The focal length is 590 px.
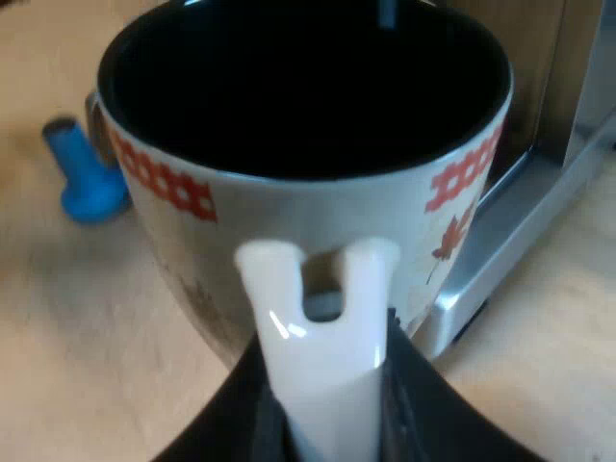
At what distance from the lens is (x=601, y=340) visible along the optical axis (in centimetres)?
32.1

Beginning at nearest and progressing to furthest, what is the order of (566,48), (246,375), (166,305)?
(246,375) → (566,48) → (166,305)

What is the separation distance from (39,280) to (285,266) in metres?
0.359

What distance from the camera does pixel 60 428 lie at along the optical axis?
1.065 ft

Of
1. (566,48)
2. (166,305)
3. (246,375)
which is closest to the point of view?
(246,375)

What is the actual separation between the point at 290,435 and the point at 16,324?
1.140ft

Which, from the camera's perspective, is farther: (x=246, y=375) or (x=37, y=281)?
(x=37, y=281)

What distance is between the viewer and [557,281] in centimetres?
35.1

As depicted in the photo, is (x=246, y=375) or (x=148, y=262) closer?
(x=246, y=375)

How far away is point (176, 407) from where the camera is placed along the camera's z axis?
1.066 ft

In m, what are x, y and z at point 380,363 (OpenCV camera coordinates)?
(0.010, 0.019, 0.090)

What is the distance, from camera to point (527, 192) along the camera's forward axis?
33.0 centimetres

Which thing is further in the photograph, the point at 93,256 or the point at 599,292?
the point at 93,256

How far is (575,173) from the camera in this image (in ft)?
1.157

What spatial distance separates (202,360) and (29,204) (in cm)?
21.9

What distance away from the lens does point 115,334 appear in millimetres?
365

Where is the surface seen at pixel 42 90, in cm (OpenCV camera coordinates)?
(-26.6, -14.6, 57.7)

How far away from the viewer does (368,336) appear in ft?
0.300

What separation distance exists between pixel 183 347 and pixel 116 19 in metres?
0.466

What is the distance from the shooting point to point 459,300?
0.957ft

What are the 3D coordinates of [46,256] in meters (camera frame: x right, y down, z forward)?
(-0.191, 0.011, 0.419)

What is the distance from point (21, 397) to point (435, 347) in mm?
237

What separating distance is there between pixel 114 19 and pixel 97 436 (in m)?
0.509
